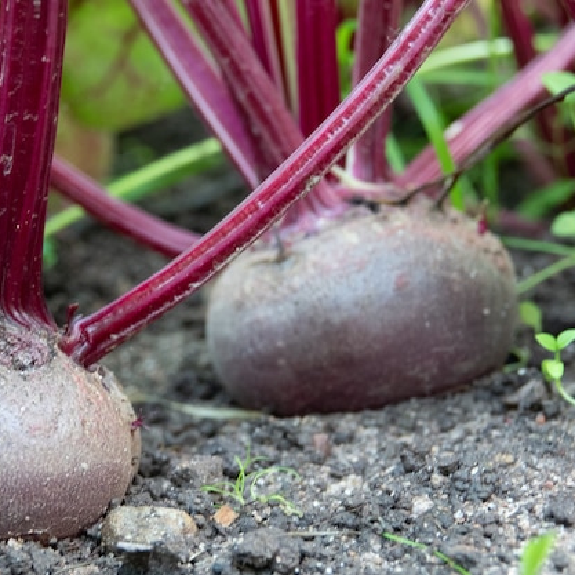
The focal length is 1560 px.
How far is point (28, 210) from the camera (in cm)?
36.4
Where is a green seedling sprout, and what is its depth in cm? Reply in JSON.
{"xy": [250, 483], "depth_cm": 39.0}
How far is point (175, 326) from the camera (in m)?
0.56
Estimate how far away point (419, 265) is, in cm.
42.5
